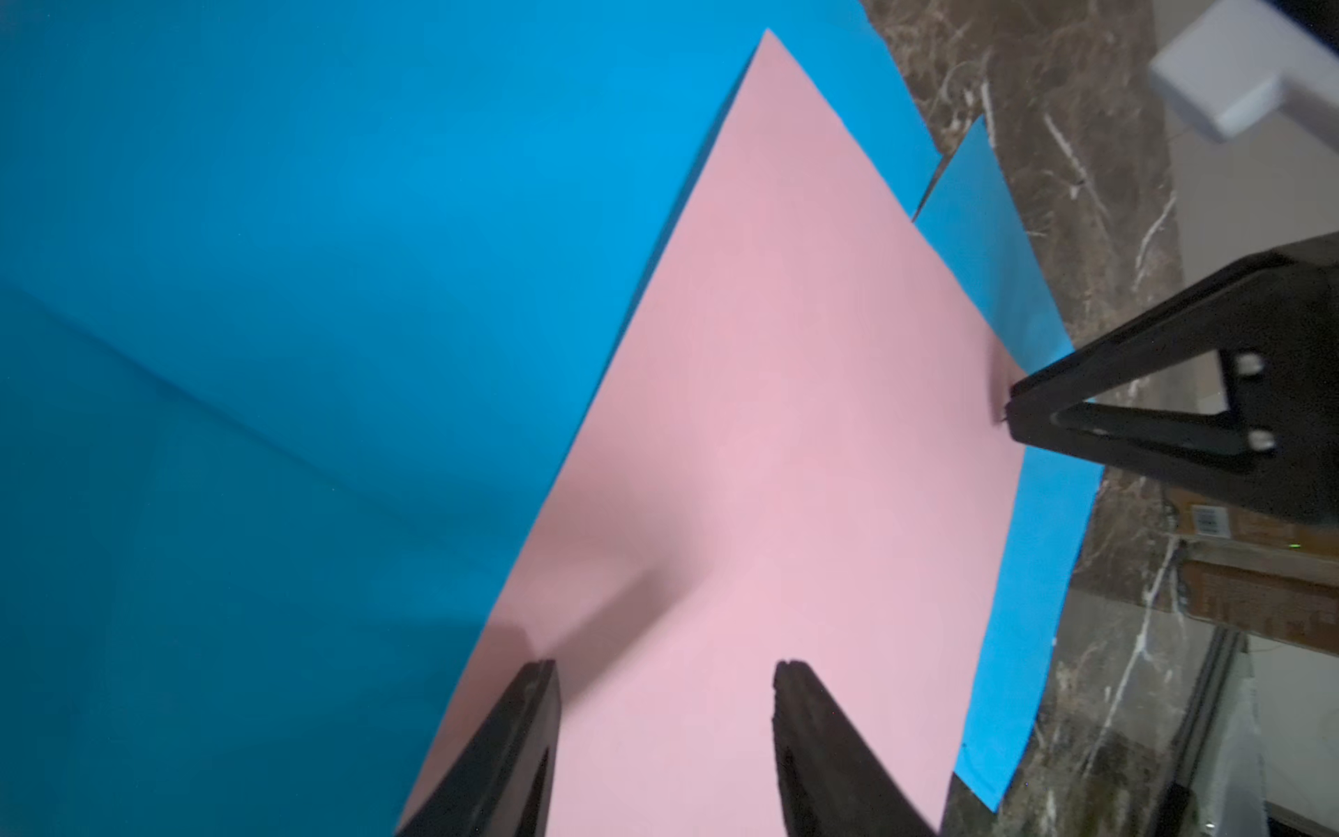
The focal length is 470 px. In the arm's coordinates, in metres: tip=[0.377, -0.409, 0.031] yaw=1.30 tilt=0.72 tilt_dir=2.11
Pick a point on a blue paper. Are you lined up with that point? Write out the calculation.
Blue paper: pixel (969, 222)
Spot straight below the gripper: (630, 654)
Offset right in the picture ≈ 0.145 m
Offset up in the picture ≈ 0.124 m
Picture right, in the arm's axes = (cos(yaw), sin(yaw)) = (cos(1.30), sin(1.30)) = (0.267, 0.964)
Picture up, in the arm's axes = (-sin(yaw), cos(yaw)) = (-0.964, 0.267)
Move = offset right * picture right + offset up * picture up = 0.145 * (0.267, 0.964) + 0.124 * (-0.964, 0.267) = (-0.081, 0.173) m
Target = tip + move = (0.377, -0.409) + (-0.081, 0.173) = (0.296, -0.236) m
Length of the move = sqrt((-0.081)^2 + 0.173^2) = 0.191 m
Lined up (within 0.02 m)? 0.191 >= 0.02, so no
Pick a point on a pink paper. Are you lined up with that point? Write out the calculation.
Pink paper: pixel (778, 507)
Spot straight below the gripper: (630, 654)
Offset right in the picture ≈ 0.045 m
Offset up in the picture ≈ 0.028 m
Picture right, in the arm's axes = (cos(yaw), sin(yaw)) = (cos(1.30), sin(1.30)) = (0.267, 0.964)
Picture up, in the arm's axes = (-sin(yaw), cos(yaw)) = (-0.964, 0.267)
Move = offset right * picture right + offset up * picture up = 0.045 * (0.267, 0.964) + 0.028 * (-0.964, 0.267) = (-0.015, 0.051) m
Target = tip + move = (0.377, -0.409) + (-0.015, 0.051) = (0.362, -0.358) m
Length of the move = sqrt((-0.015)^2 + 0.051^2) = 0.053 m
Lined up (within 0.02 m)? 0.053 >= 0.02, so no
